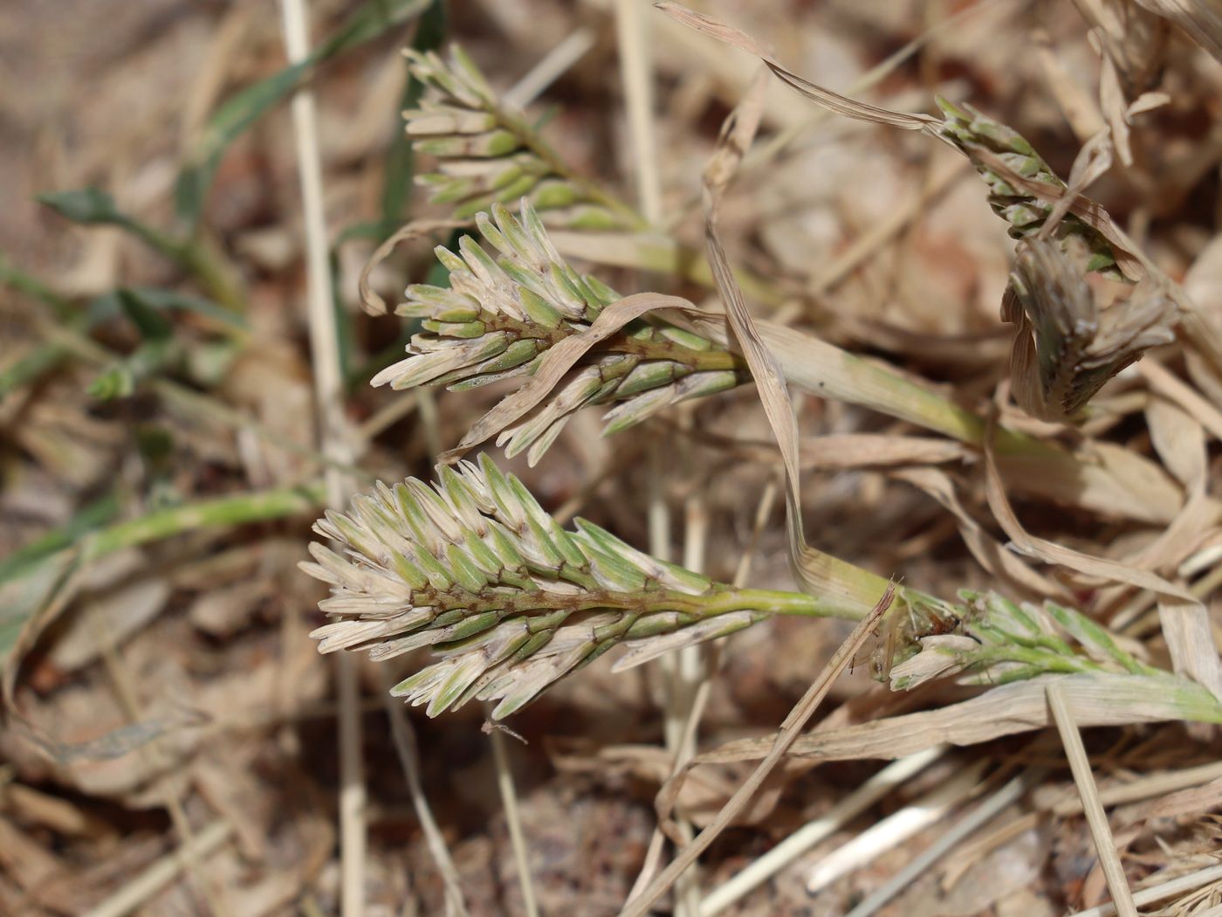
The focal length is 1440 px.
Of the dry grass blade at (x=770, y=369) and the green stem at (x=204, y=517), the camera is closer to the dry grass blade.
